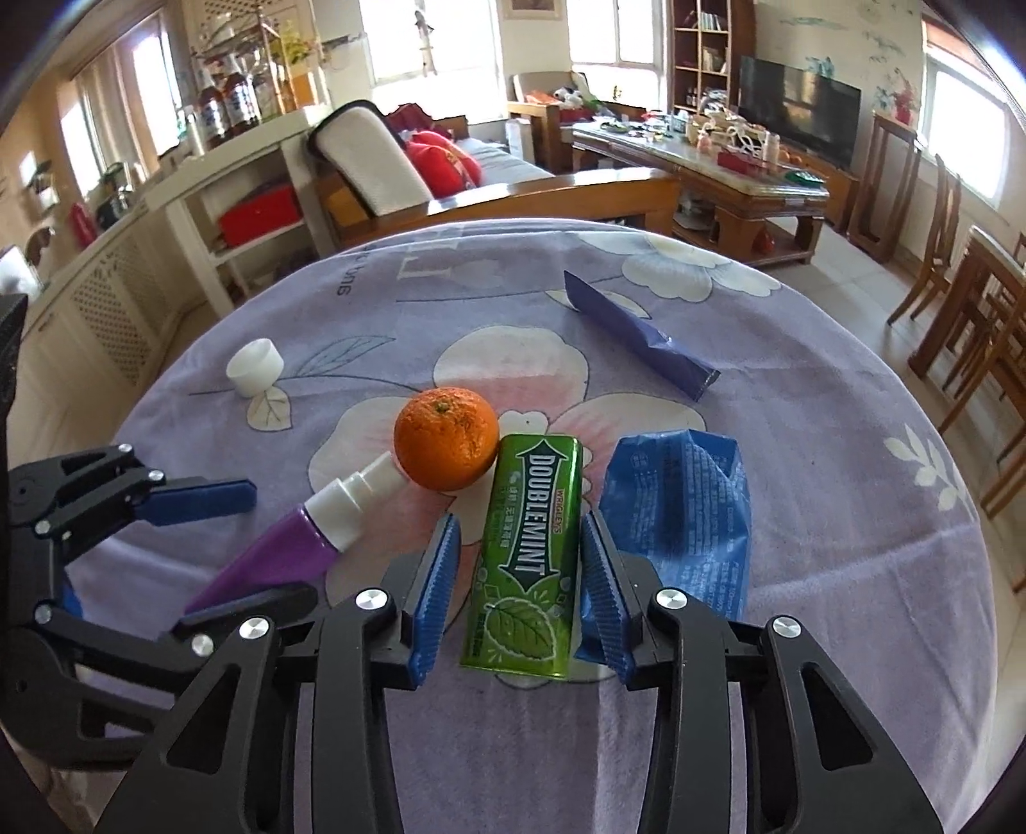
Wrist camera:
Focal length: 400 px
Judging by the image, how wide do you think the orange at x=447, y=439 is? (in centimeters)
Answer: 3.7 cm
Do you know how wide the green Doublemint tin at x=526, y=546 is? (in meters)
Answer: 0.028 m
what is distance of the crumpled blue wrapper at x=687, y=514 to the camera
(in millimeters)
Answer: 112 mm
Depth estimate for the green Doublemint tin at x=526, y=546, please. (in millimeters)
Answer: 109 mm
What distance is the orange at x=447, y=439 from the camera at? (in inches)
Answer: 5.2 in
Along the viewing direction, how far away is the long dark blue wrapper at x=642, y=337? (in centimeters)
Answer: 17.6 cm
